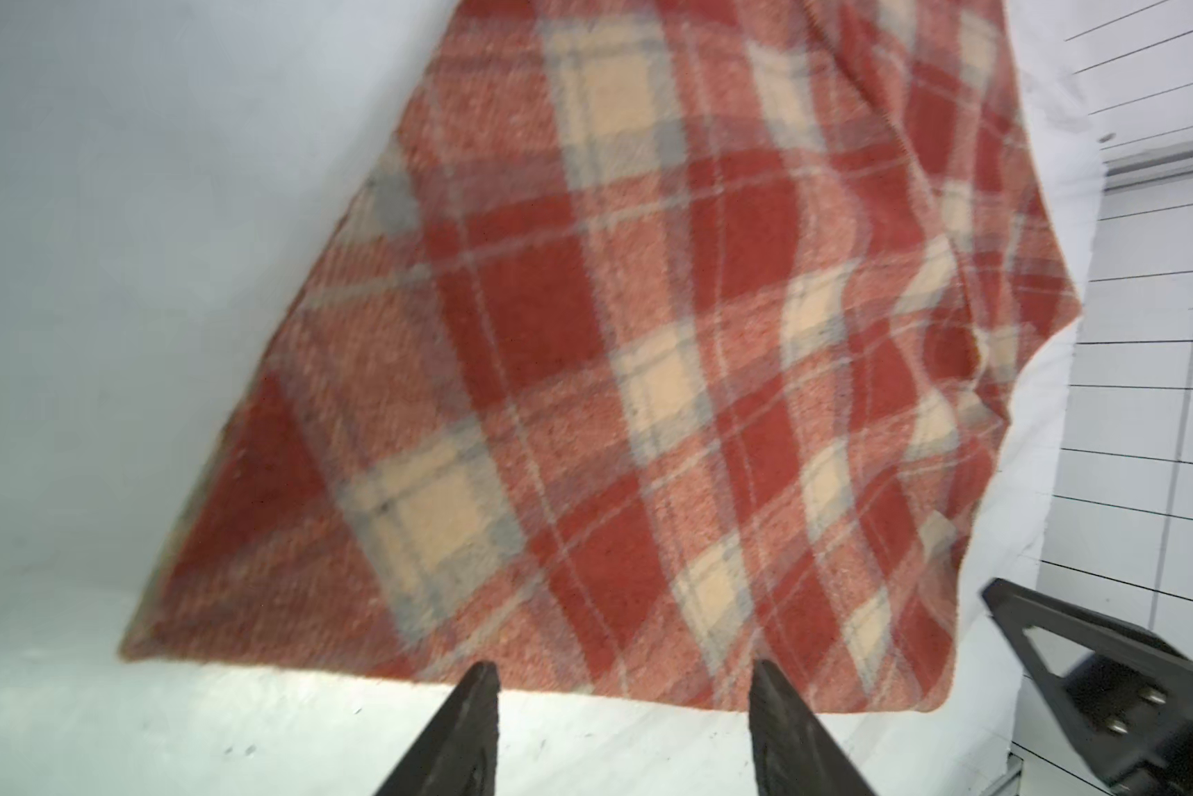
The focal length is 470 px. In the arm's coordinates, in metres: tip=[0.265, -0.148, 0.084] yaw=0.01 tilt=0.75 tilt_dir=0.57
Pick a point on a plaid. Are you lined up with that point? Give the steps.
Plaid: at (609, 444)
Spot straight below the gripper: (475, 571)
Offset right in the image ≈ 0.049 m
Offset up in the image ≈ 0.033 m
Image right, in the arm's axes = (cos(yaw), sin(yaw)) = (cos(0.01), sin(0.01)) = (1.000, 0.010)
Image up, in the arm's axes = (-sin(yaw), cos(yaw)) = (-0.010, 1.000)
Move = offset right × image right + offset up × image up = 0.049 × (1.000, 0.010) + 0.033 × (-0.010, 1.000) = (0.049, 0.033) m
Target = tip + move = (0.265, -0.148) + (0.049, 0.033) = (0.314, -0.115) m
Distance to move = √(0.049² + 0.033²) = 0.059 m
Lined up (within 0.02 m)? 0.059 ≥ 0.02, so no
